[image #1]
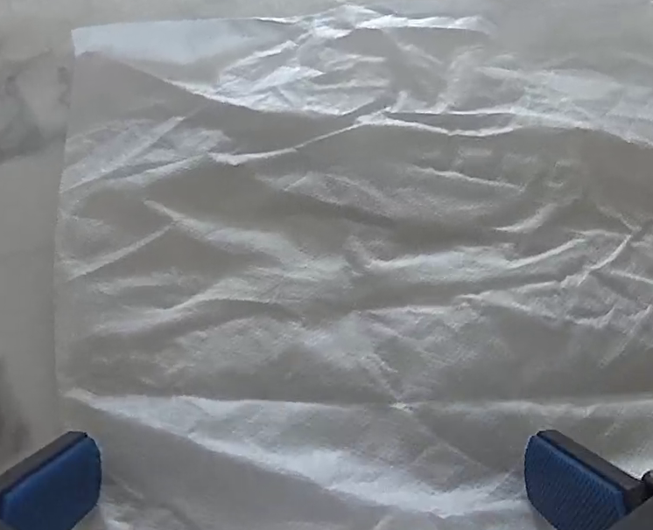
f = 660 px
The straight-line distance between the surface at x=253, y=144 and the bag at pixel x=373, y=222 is 6 cm.
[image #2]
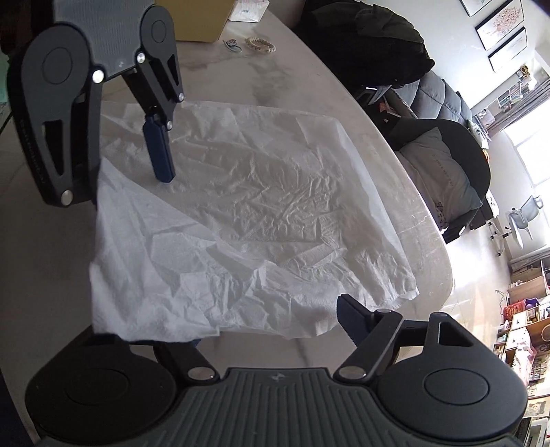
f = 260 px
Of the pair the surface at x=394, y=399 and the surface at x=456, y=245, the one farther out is the surface at x=456, y=245.
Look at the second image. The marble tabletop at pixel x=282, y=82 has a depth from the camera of 37 cm.
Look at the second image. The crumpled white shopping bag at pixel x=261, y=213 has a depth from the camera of 24 cm.
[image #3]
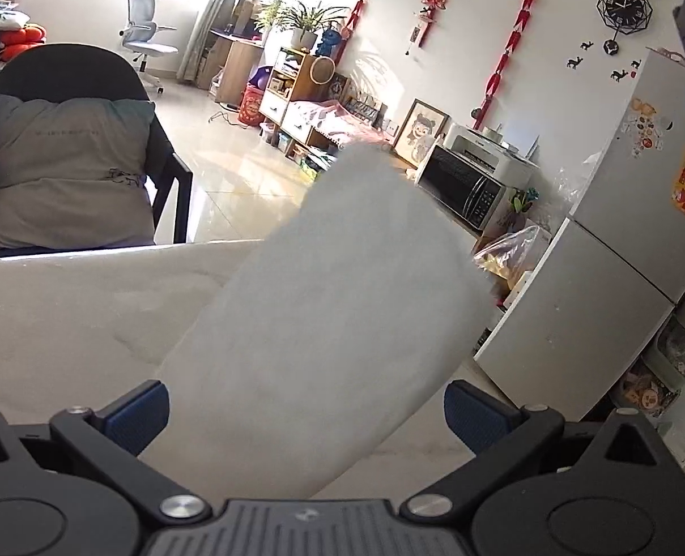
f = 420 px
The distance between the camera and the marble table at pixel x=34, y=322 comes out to 27 cm.
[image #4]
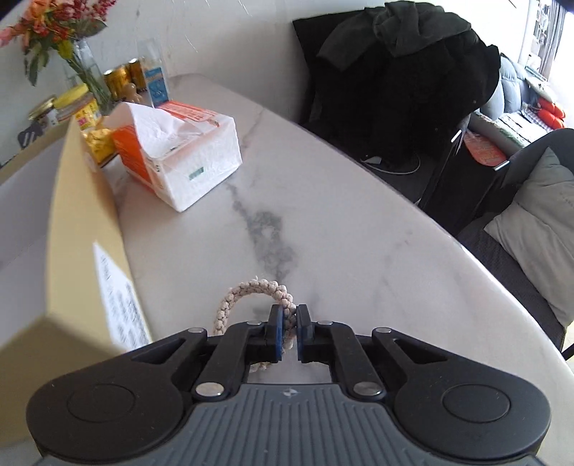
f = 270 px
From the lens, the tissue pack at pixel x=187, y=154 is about 23 cm away.
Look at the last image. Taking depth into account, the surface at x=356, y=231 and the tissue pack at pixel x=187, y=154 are 17 cm apart.
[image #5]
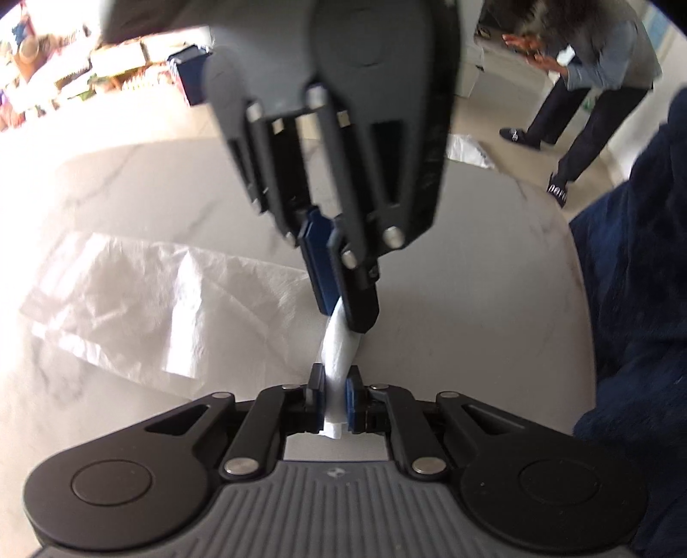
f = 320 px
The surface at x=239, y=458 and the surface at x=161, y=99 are 238 cm apart.
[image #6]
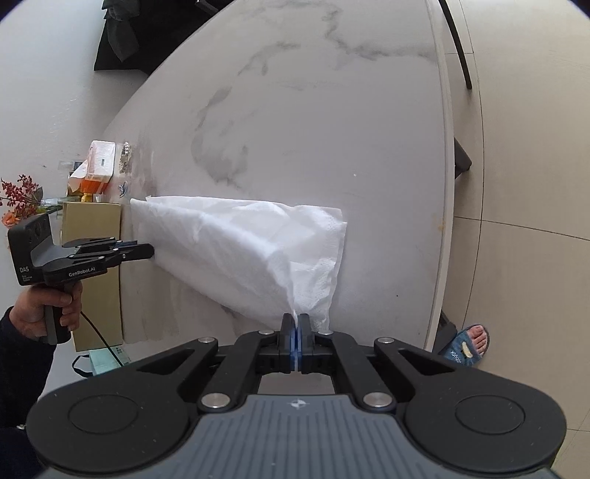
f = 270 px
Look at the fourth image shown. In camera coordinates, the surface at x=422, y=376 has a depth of 6 cm.
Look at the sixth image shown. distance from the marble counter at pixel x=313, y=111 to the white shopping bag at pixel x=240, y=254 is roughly 11 cm
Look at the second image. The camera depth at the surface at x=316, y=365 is 21 cm.
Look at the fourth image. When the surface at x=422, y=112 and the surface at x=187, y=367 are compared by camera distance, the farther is the surface at x=422, y=112.
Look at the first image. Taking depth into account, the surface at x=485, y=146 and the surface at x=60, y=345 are 16 cm apart.
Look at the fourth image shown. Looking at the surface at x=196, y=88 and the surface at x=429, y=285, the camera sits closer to the surface at x=429, y=285.
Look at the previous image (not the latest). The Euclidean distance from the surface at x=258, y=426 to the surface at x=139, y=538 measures 5 cm.
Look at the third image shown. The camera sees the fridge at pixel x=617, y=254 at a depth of 148 cm.
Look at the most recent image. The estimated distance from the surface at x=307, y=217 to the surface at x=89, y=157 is 64 cm.
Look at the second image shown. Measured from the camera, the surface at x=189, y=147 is 24 cm away.
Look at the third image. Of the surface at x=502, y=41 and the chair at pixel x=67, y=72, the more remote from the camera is the surface at x=502, y=41.
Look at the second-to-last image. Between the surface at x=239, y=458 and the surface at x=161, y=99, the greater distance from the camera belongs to the surface at x=161, y=99.
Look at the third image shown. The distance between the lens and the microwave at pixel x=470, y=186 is 219 cm.
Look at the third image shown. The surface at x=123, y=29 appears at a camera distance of 363 cm.
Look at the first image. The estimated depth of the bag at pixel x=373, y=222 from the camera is 21 cm.
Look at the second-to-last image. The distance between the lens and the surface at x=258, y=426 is 8 cm.
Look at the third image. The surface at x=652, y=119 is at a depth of 129 cm.
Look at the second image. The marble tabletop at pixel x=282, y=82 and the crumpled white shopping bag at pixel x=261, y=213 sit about 27 cm from each other.
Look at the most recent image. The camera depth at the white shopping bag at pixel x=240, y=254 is 16 cm.
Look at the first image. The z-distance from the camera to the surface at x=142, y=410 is 18 cm.
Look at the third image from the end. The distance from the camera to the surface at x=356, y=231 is 23 cm.
